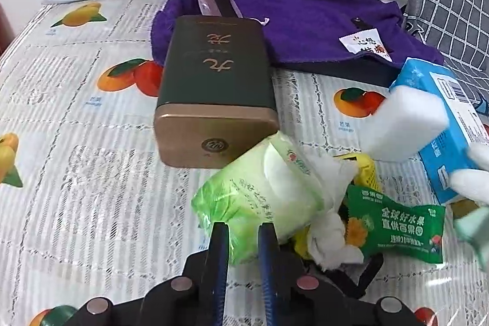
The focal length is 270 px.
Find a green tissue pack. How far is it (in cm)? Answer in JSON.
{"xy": [264, 191], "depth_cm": 14.7}
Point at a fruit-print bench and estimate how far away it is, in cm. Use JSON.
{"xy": [47, 137], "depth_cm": 20.3}
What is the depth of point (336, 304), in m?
0.066
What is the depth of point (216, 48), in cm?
19.2
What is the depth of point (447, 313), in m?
0.168
